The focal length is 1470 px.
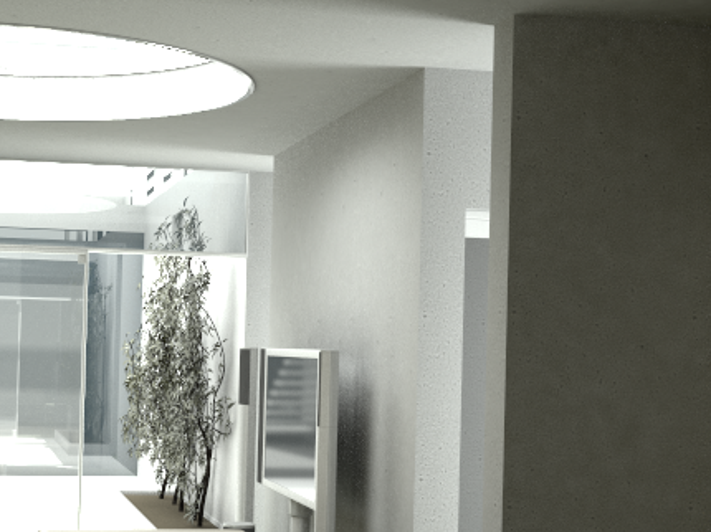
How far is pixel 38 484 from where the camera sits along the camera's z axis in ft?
31.8

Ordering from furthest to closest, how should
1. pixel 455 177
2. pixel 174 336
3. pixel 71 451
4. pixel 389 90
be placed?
pixel 174 336
pixel 71 451
pixel 389 90
pixel 455 177

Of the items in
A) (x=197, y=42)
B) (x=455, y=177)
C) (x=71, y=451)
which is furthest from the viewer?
(x=71, y=451)

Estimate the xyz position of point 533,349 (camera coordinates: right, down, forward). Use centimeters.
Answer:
(64, 30, 533)

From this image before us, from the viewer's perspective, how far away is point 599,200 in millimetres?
5424

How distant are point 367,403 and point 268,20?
223cm

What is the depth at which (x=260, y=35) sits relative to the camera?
578 centimetres

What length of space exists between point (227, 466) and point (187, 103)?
375 cm

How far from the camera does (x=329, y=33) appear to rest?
18.8 ft

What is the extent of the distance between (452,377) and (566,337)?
1.06 metres

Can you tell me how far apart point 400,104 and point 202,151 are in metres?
2.79

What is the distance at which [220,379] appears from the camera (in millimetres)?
10650

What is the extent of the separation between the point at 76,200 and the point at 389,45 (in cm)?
447

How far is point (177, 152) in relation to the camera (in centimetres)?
933

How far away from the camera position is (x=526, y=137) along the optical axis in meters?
5.36

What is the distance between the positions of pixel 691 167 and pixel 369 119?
6.82 feet

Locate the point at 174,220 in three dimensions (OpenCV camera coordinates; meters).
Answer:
(-1.25, -0.31, 10.07)

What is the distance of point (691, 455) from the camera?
215 inches

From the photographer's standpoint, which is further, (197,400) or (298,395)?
(197,400)

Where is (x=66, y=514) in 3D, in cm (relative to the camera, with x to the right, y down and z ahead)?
(-195, 168, 974)

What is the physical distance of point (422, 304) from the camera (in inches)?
249

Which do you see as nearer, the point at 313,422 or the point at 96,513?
the point at 313,422

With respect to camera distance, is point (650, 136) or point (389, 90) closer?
point (650, 136)
